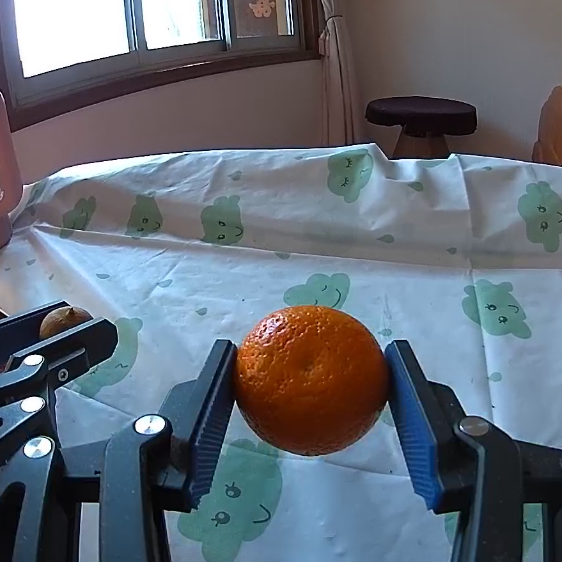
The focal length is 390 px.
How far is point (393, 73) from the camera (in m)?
2.217
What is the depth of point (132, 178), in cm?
39.2
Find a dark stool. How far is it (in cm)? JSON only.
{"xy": [429, 120], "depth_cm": 176.5}
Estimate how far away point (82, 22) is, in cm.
105.5
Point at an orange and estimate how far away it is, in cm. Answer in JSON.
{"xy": [312, 371], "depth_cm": 9.8}
